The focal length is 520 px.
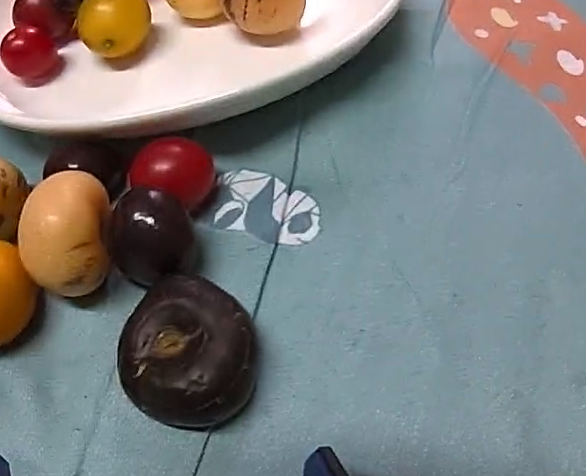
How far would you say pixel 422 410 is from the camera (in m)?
0.151

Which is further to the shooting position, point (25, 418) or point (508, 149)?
point (508, 149)

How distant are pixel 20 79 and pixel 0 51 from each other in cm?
2.1

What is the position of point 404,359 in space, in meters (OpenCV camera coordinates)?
(0.037, 0.037, 0.160)

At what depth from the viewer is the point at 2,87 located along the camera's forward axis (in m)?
0.240

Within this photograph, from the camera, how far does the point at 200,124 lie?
0.663 ft

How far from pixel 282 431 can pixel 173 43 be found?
0.201 metres

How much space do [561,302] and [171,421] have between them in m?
0.140

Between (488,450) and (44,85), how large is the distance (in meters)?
0.265

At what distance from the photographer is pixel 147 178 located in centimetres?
18.0

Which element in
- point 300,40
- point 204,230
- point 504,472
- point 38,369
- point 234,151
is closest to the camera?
point 504,472

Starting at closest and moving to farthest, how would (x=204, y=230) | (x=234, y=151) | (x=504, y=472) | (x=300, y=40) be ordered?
(x=504, y=472) < (x=204, y=230) < (x=234, y=151) < (x=300, y=40)

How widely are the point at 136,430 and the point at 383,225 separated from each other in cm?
11.2

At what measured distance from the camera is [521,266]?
0.578ft

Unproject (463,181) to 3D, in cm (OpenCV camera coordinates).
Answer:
(6.8, -2.4, 19.8)

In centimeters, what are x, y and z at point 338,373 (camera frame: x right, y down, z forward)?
(1.5, 4.2, 15.9)

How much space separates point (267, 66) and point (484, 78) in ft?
0.340

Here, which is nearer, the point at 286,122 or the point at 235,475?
the point at 235,475

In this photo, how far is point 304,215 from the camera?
0.193 metres

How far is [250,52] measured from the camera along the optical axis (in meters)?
0.241

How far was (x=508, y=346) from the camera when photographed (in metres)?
0.160

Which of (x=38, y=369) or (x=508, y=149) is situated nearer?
(x=38, y=369)

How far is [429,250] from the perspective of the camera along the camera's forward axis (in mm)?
182
